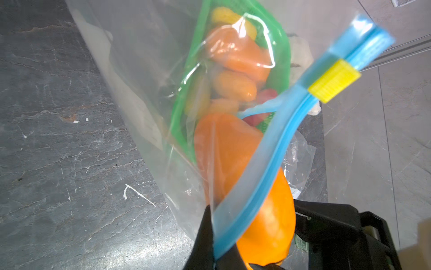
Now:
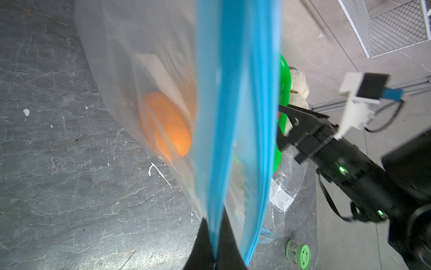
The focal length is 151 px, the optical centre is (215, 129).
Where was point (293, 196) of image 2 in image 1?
[300, 188]
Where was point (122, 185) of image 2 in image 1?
[93, 217]
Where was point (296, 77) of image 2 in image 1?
[297, 47]
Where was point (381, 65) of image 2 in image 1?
[407, 13]
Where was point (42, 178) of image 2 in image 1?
out of view
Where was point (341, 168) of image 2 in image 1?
moved
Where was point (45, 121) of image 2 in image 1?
out of view
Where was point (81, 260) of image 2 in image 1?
out of view
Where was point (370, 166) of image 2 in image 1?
moved
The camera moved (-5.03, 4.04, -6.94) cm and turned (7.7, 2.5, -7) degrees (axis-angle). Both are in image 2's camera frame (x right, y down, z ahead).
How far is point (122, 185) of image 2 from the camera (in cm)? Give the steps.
In image 1: (93, 217)
Lens distortion: small, but non-square pixels can throw off triangulation
Depth by eye ≈ 28.8 cm
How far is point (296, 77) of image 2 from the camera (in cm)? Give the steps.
In image 1: (297, 47)
Lens distortion: small, but non-square pixels can throw off triangulation
Depth by eye ≈ 54.9 cm
